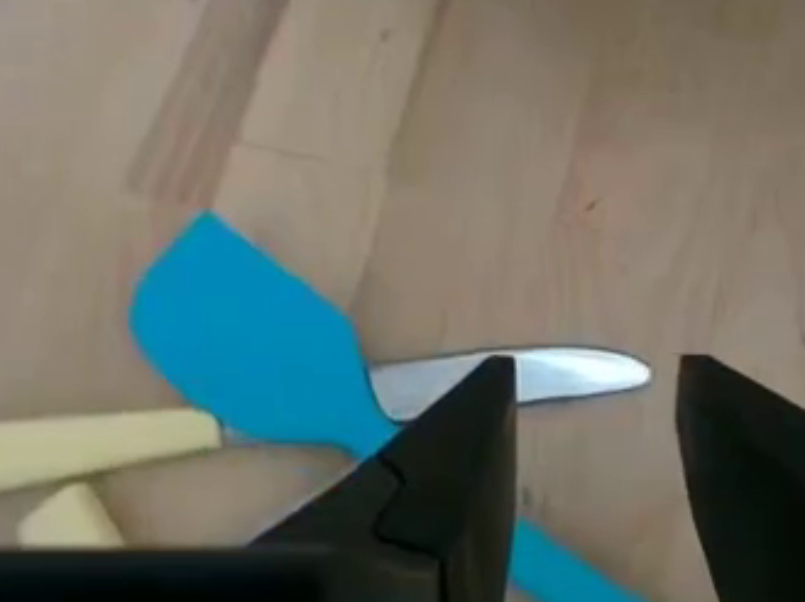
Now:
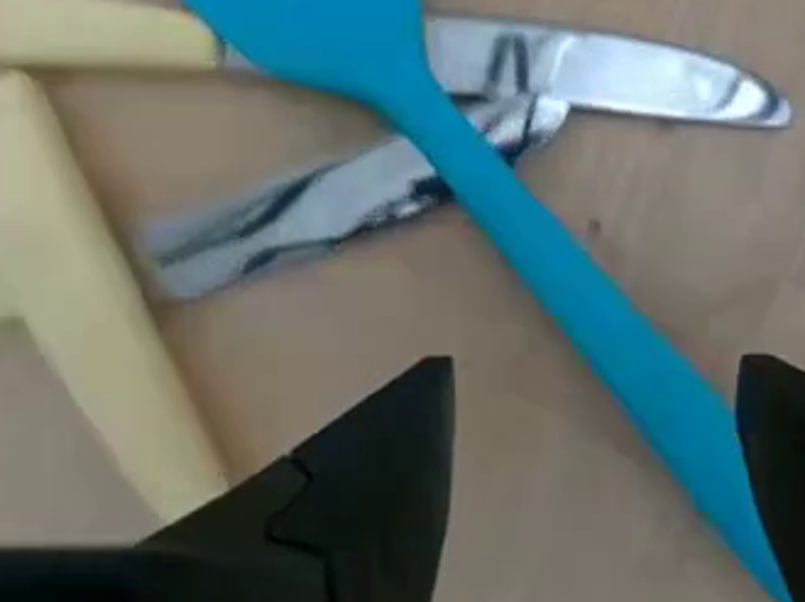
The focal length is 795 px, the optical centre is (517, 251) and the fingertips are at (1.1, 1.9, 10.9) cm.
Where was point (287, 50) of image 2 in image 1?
[270, 418]
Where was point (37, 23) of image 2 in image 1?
[86, 442]
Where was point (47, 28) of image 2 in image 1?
[94, 444]
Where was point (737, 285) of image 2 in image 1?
[645, 510]
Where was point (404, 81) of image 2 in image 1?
[358, 423]
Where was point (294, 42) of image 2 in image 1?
[274, 412]
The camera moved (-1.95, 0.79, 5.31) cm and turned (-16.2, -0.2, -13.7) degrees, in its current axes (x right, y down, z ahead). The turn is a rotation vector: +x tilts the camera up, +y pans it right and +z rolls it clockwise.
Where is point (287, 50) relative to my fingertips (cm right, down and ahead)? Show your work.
Same point in image 1: (270, 418)
Lens distortion: small
With the camera's turn undone = (270, 418) rotated by (16.2, 0.2, 13.7) degrees = (270, 131)
Shift in y = 131 - 50 = 81 px
Pixels from centre = 131 - 251 = -120 px
Depth = (focal length * move down - pixels from centre * move ahead) / shift = (795 * 0.79 - (-120) * 5.31) / 81 = (628.05 - (-637.2)) / 81 = 1265.25 / 81 = 15.6 cm
Right of the camera = (x - centre x) * depth / focal length = (287 - 517) * 15.6 / 795 = -4.5 cm
Down from the camera = (y - centre y) * depth / focal length = (50 - 251) * 15.6 / 795 = -3.9 cm
Offset = (right, down, depth) - fingertips = (-4.5, -3.9, 15.6) - (1.1, 1.9, 10.9) = (-5.6, -5.8, 4.7) cm
Would the fingertips close on that exact spot? no
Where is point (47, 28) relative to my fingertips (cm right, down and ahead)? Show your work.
Same point in image 1: (94, 444)
Lens distortion: small
With the camera's turn undone = (94, 444) rotated by (16.2, 0.2, 13.7) degrees = (95, 114)
Shift in y = 114 - 28 = 86 px
Pixels from centre = 114 - 251 = -137 px
Depth = (focal length * move down - pixels from centre * move ahead) / shift = (795 * 0.79 - (-137) * 5.31) / 86 = (628.05 - (-727.47)) / 86 = 1355.52 / 86 = 15.8 cm
Right of the camera = (x - centre x) * depth / focal length = (47 - 517) * 15.8 / 795 = -9.3 cm
Down from the camera = (y - centre y) * depth / focal length = (28 - 251) * 15.8 / 795 = -4.4 cm
Offset = (right, down, depth) - fingertips = (-9.3, -4.4, 15.8) - (1.1, 1.9, 10.9) = (-10.4, -6.3, 4.9) cm
Would the fingertips close on that exact spot? no
